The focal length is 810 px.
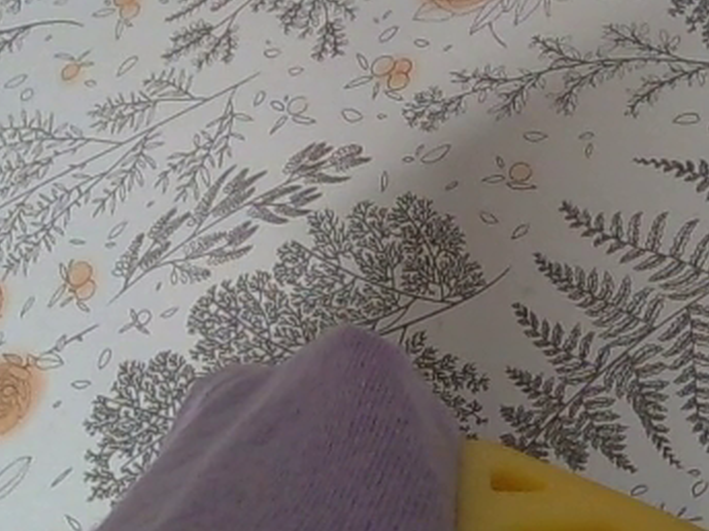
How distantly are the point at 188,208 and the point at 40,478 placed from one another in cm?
10.8

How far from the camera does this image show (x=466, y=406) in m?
0.26

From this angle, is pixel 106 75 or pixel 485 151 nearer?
pixel 485 151

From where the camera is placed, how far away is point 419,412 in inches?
3.40

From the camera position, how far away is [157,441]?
29.4cm

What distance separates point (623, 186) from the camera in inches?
10.20

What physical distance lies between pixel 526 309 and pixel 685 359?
51 mm

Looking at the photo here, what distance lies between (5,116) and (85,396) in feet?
0.46

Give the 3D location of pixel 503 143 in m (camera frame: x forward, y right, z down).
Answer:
(0.279, 0.053, -0.043)

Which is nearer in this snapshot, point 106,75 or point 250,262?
point 250,262

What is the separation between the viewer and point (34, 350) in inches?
12.73

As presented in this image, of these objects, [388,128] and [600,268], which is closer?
[600,268]

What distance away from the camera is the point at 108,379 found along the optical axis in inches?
12.12

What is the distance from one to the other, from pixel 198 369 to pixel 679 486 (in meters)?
0.16

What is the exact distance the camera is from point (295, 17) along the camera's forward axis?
32.8 cm

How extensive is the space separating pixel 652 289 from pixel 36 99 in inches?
10.77

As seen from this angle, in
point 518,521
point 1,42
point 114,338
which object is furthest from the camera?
point 1,42

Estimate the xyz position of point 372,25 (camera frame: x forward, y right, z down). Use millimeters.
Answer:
(313, 7, -95)

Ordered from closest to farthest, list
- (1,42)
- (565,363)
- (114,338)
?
(565,363) < (114,338) < (1,42)

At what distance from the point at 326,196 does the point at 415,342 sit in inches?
2.57

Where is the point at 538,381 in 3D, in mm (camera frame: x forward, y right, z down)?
(252, 58, 36)

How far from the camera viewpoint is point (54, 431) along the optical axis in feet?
1.02

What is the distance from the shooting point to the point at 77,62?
362mm
